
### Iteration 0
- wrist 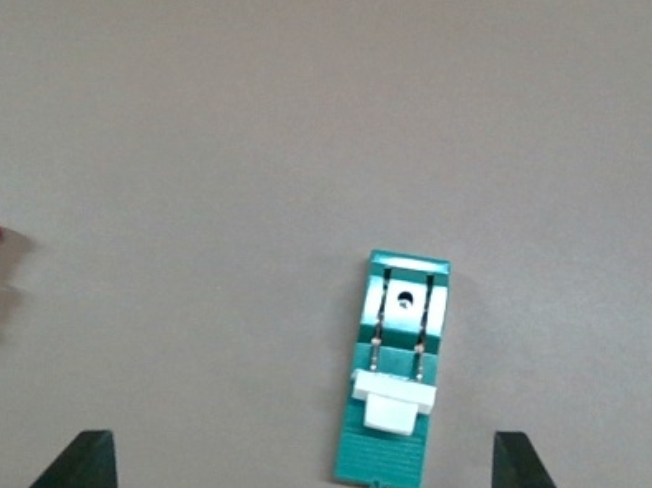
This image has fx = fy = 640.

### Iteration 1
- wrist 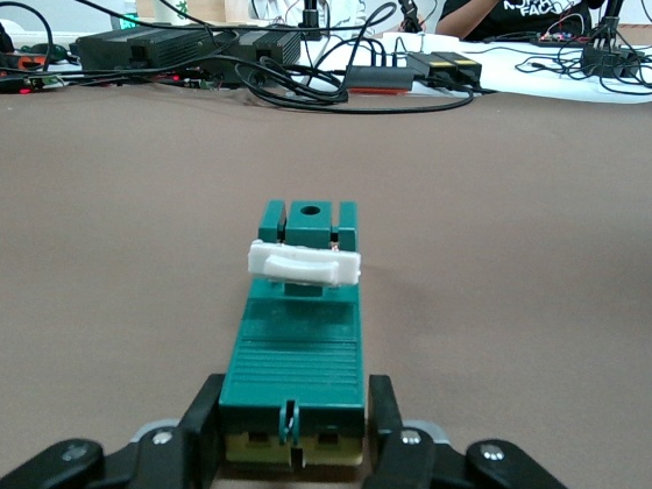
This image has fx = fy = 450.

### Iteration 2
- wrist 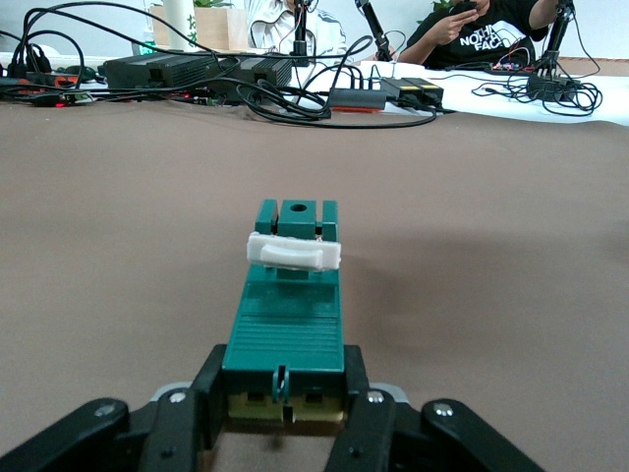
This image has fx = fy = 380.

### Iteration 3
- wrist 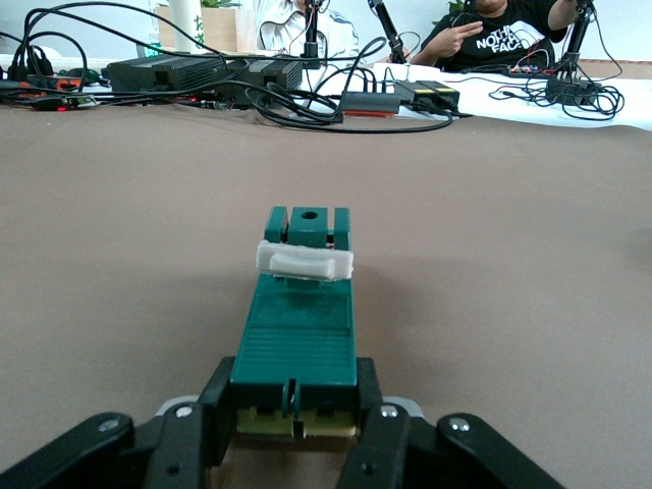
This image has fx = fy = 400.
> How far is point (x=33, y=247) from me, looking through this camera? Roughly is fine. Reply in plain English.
Point (x=33, y=247) is at a depth of 25 cm.
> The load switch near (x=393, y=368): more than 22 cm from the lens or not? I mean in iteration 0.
yes
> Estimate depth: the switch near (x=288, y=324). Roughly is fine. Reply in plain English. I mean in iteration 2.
Looking through the camera, the switch near (x=288, y=324) is about 15 cm away.
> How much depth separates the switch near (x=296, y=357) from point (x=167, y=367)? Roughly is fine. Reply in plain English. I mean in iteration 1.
With the switch near (x=296, y=357) set to zero depth, point (x=167, y=367) sits at 4 cm.
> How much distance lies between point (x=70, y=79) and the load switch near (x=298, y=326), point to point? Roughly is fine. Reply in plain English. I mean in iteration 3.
The distance of point (x=70, y=79) from the load switch near (x=298, y=326) is about 80 cm.
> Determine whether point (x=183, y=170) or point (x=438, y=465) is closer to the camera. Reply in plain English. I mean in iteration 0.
Looking at point (x=183, y=170) and point (x=438, y=465), the camera sits closer to point (x=438, y=465).
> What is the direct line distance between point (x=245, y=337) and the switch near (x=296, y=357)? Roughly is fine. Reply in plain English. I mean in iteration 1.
The distance from point (x=245, y=337) to the switch near (x=296, y=357) is 2 cm.
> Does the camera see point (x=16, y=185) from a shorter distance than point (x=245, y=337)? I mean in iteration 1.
no
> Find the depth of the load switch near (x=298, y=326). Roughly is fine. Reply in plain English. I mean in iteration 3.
Relative to the camera, the load switch near (x=298, y=326) sits at a depth of 15 cm.
